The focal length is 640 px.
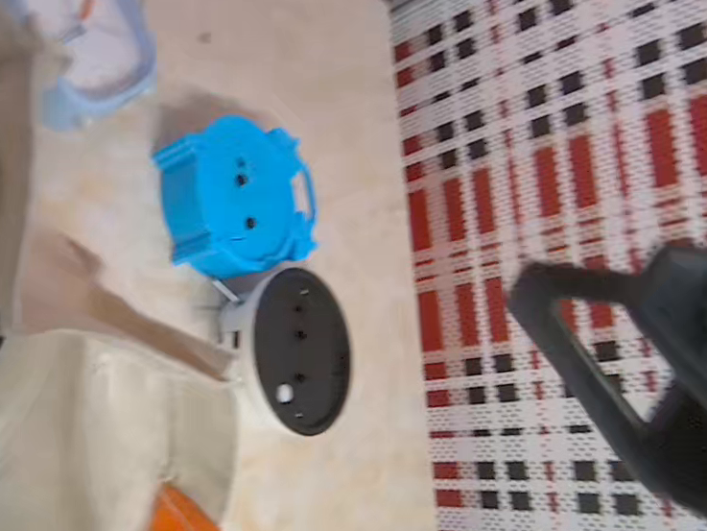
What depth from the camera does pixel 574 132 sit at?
29.36 inches

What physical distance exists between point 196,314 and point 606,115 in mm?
477

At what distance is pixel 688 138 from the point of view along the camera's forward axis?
69.0 cm

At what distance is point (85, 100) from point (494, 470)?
1.873 ft

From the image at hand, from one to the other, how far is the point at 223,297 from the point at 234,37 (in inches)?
8.39

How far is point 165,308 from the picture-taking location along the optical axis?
431 millimetres

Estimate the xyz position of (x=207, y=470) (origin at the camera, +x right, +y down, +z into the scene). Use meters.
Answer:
(-0.053, 0.070, 0.223)

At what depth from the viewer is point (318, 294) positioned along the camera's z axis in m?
0.506

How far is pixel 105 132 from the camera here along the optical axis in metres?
0.418

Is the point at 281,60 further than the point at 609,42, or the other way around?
the point at 609,42

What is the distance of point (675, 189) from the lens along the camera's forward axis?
27.18 inches

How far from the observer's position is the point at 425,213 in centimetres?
82.7

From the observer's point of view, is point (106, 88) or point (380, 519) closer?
point (106, 88)

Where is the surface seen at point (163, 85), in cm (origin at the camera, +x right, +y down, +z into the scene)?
(-14.2, -12.2, 47.4)

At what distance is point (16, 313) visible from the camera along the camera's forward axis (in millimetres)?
149

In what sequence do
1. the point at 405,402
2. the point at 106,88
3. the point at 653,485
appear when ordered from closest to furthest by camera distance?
the point at 653,485 → the point at 106,88 → the point at 405,402

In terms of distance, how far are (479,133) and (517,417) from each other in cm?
30.0

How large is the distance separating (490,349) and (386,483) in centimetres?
21.1

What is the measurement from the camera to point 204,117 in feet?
1.660

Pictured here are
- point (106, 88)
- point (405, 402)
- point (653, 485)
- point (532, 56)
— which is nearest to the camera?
point (653, 485)

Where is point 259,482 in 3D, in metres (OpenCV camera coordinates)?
(-0.073, 0.156, 0.478)

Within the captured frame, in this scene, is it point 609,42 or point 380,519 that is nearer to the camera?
point 380,519

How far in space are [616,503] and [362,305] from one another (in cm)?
31.1
